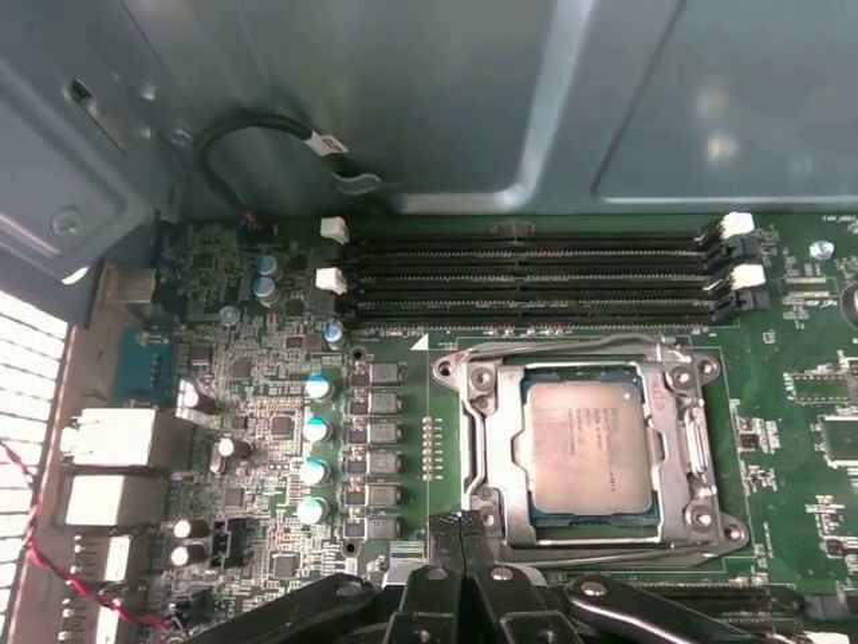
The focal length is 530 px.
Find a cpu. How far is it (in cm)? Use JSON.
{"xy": [590, 450], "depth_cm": 17.5}
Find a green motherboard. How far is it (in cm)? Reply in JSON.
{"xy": [270, 444], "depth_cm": 18.6}
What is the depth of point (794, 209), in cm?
20.8
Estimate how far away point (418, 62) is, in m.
0.144
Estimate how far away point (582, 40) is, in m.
0.134
